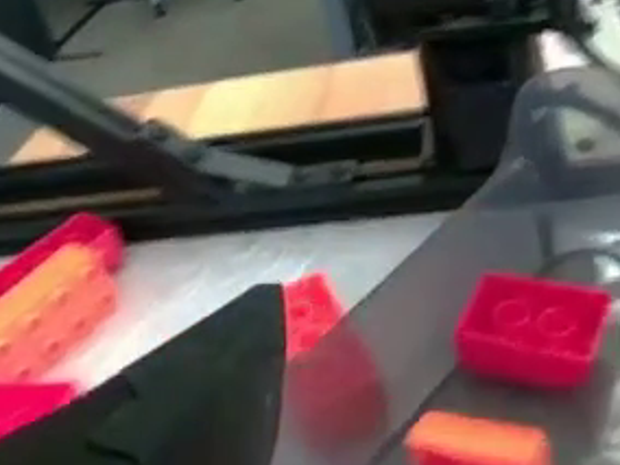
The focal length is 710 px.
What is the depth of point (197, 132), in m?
0.464
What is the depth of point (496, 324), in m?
0.247
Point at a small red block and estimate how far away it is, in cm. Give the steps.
Pixel: (531, 319)
Edge pixels: (461, 316), (598, 344)
Apparent size = √((598 − 461)² + (344 − 316)²) = 140 px
Physical size ≈ 4.7 cm
Depth = focal length × physical size / apparent size = 710 × 4.7 / 140 = 23.8 cm
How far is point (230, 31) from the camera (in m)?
2.825
